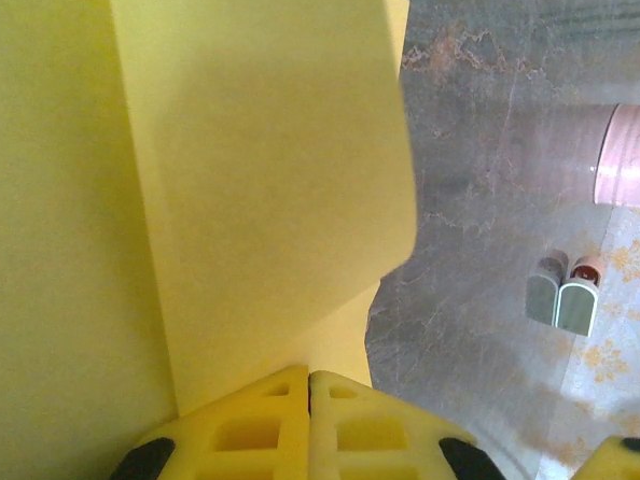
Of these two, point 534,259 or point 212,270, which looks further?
point 534,259

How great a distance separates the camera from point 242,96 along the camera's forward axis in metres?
0.07

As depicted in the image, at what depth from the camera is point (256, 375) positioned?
0.271ft

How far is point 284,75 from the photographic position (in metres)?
0.07

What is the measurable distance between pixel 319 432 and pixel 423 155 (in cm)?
7.9

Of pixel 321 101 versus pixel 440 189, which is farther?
pixel 440 189

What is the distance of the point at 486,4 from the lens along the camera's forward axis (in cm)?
12.5

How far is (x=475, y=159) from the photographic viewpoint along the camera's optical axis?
14.6cm

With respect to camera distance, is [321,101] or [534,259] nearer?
[321,101]

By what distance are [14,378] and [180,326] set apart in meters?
0.02

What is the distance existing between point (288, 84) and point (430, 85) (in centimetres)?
5.2

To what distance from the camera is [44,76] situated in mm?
45

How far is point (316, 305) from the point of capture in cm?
9.2

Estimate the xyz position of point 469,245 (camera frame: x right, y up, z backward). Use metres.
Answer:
(0.056, -0.002, -0.161)

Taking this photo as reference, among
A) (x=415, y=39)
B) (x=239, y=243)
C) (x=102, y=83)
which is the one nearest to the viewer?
(x=102, y=83)

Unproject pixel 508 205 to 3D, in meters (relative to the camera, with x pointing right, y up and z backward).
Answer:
(0.083, 0.015, -0.187)

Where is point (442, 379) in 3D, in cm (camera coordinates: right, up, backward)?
(4.9, -5.6, -17.2)

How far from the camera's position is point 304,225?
0.08 m

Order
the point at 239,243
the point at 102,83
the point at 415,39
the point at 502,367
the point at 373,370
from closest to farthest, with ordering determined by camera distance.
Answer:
the point at 102,83
the point at 239,243
the point at 415,39
the point at 373,370
the point at 502,367

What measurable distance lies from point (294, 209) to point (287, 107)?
0.74 inches

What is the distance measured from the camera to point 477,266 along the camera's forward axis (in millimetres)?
174

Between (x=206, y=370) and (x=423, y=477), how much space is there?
0.04 metres
